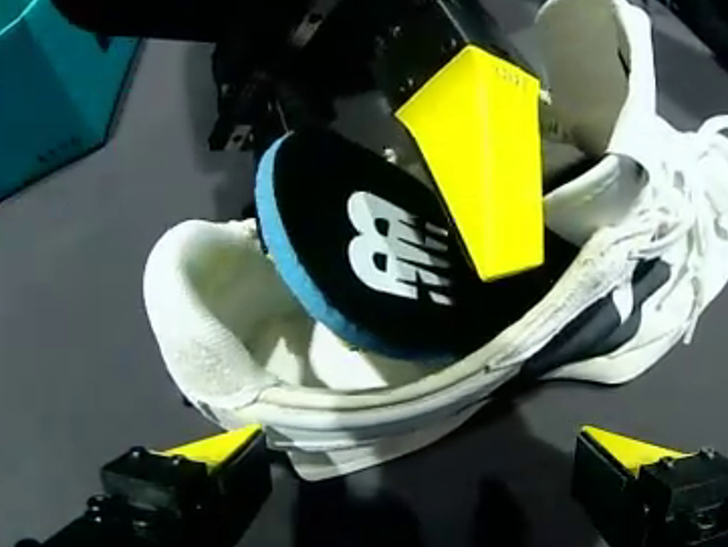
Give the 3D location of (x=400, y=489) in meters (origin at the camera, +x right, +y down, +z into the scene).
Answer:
(0.013, 0.095, 0.172)

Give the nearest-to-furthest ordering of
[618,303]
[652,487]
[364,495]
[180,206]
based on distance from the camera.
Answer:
[652,487] < [618,303] < [364,495] < [180,206]

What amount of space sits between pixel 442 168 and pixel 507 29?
32.8 centimetres

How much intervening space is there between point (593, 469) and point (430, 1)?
11.1 centimetres

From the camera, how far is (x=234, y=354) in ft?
0.327

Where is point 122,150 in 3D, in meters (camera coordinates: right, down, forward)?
(-0.198, -0.096, 0.293)

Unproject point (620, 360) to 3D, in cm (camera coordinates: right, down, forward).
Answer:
(11.4, 4.0, 16.5)

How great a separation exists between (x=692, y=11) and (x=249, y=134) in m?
1.618

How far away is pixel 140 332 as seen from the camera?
221mm

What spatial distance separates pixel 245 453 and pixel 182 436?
12.2 cm

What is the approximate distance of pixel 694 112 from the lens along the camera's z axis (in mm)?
258

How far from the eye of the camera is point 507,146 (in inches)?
2.77

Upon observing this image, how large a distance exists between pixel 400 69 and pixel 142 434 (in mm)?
212

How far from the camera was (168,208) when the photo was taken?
25.8cm

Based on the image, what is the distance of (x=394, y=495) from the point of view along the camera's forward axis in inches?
6.73

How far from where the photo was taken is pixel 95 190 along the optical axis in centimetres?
27.7

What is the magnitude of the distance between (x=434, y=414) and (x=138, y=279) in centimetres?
20.6

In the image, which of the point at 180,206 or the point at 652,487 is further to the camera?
the point at 180,206

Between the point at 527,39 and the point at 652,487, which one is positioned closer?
the point at 652,487

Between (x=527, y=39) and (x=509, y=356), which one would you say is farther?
(x=527, y=39)

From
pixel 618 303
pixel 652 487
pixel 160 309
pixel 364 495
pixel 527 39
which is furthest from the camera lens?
pixel 527 39

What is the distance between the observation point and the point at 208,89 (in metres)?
0.311

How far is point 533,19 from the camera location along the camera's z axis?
0.324 meters
